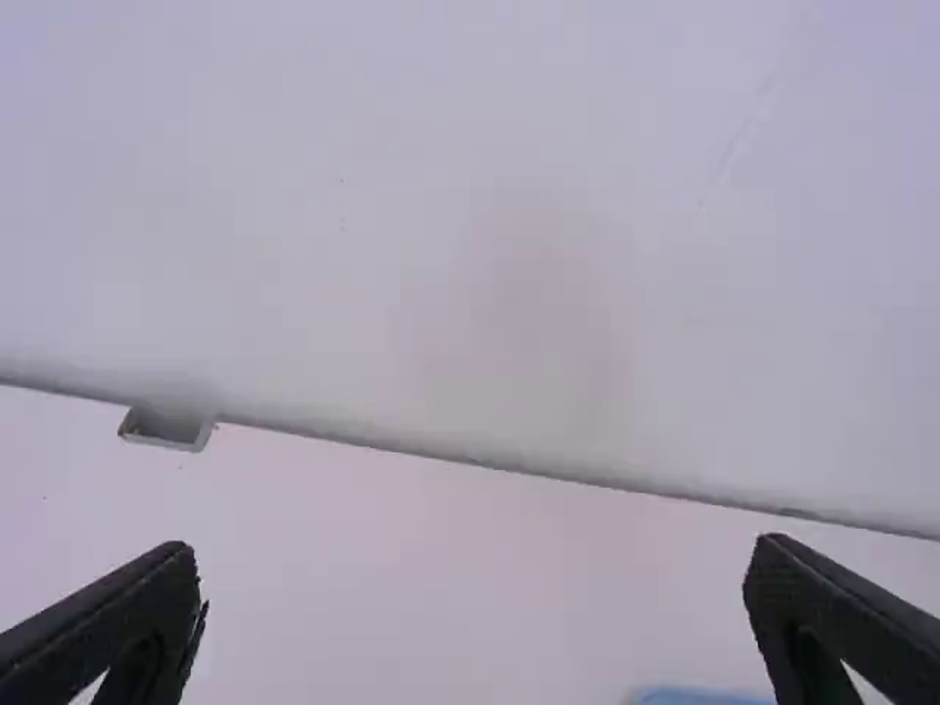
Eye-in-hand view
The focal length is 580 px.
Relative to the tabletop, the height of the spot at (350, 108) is 0.271 meters.
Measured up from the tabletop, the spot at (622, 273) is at 0.208 meters.
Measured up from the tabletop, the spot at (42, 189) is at 0.176 meters.
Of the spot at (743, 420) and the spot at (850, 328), the spot at (850, 328) is higher.
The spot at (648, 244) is 0.233 meters above the tabletop.
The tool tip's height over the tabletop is 0.319 meters.
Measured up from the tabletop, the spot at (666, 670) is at 0.000 meters.
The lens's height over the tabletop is 0.409 meters.
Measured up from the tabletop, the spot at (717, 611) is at 0.000 meters.
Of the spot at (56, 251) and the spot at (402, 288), the spot at (56, 251) is lower.
